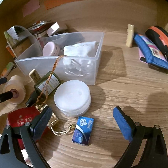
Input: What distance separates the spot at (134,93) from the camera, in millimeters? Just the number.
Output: 149
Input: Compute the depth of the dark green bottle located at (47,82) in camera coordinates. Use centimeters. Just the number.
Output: 13.4
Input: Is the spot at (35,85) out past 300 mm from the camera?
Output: Nope
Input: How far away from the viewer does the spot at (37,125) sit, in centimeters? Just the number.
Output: 6.2
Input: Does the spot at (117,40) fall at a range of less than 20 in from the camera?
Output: Yep
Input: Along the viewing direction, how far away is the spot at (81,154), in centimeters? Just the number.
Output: 9.1
